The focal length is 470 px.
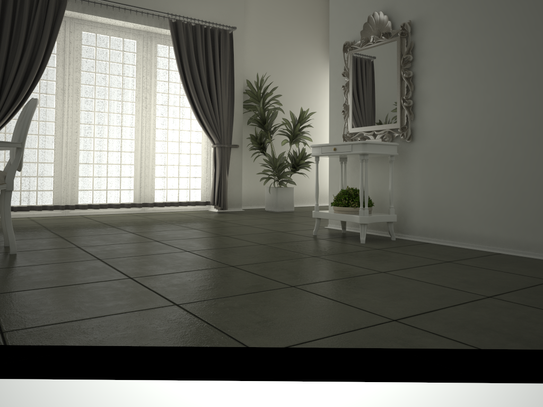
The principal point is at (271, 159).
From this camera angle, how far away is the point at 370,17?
4297 millimetres

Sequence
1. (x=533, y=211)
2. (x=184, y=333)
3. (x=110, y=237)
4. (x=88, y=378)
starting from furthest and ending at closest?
(x=110, y=237) > (x=533, y=211) > (x=184, y=333) > (x=88, y=378)

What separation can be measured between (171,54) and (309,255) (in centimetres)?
419

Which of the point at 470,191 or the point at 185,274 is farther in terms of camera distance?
the point at 470,191

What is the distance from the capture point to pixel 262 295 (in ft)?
6.70

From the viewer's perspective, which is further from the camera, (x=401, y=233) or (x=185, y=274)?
(x=401, y=233)

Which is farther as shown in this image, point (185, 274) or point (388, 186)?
point (388, 186)

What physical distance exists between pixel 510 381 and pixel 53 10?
18.4ft

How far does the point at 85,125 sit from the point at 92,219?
115 centimetres

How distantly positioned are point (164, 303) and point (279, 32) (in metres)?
6.52

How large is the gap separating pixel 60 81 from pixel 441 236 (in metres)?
4.56

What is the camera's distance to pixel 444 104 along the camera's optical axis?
367 cm

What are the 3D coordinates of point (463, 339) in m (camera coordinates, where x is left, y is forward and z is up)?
(-0.62, 1.51, -0.58)

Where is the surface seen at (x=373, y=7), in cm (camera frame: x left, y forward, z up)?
(-94, 433, 141)

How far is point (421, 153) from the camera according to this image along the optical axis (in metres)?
3.84

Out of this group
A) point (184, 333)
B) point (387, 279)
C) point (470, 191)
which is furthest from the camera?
point (470, 191)

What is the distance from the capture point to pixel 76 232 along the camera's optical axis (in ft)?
13.7

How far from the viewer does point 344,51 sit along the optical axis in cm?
456

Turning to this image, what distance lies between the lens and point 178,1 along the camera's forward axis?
6481 millimetres

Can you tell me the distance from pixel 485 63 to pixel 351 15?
1.56 m

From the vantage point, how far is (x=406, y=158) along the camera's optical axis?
3966 mm

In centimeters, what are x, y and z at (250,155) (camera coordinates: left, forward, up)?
(33, 743, 7)

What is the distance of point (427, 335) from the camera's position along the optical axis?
155cm
